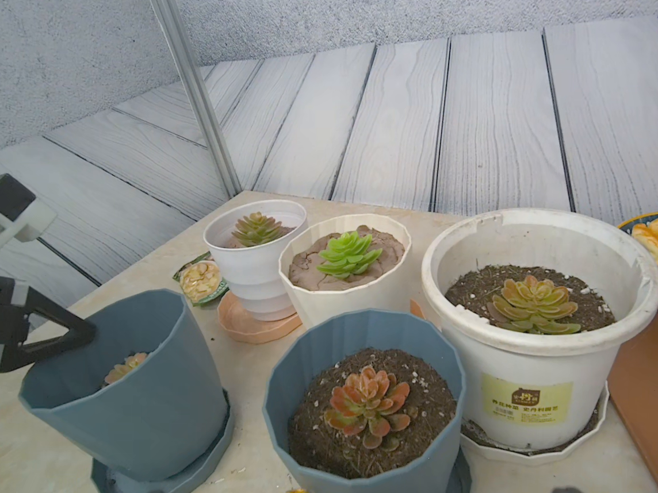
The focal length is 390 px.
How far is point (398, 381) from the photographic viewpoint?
0.280 metres

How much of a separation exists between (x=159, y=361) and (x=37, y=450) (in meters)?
0.253

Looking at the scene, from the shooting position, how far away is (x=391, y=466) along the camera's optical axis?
0.233m

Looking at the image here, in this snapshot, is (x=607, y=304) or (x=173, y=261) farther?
(x=173, y=261)

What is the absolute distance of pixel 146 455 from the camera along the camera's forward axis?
327 mm

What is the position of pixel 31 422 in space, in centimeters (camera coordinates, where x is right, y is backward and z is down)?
(-34.1, -46.8, 19.2)

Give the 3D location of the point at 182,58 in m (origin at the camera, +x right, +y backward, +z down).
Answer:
(-0.291, -0.844, -0.351)

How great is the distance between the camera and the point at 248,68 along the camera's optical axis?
0.809 m

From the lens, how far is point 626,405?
1.004 ft

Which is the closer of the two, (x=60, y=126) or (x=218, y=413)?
(x=218, y=413)

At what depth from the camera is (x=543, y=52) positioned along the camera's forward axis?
19.80 inches

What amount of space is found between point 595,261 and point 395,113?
0.436 meters

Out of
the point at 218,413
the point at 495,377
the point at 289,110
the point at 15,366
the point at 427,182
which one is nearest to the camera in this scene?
the point at 495,377

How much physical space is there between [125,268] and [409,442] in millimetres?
716

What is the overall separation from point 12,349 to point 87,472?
0.160 m

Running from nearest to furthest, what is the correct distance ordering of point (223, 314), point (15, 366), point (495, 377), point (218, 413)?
point (495, 377), point (15, 366), point (218, 413), point (223, 314)

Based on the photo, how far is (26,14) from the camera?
2.209ft

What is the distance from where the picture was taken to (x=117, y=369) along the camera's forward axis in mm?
381

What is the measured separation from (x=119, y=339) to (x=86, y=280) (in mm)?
429

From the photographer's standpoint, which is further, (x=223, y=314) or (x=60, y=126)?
(x=60, y=126)

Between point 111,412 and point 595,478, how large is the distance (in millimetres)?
373

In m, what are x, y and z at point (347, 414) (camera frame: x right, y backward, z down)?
(0.014, -0.261, 0.109)

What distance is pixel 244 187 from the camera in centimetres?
97.1
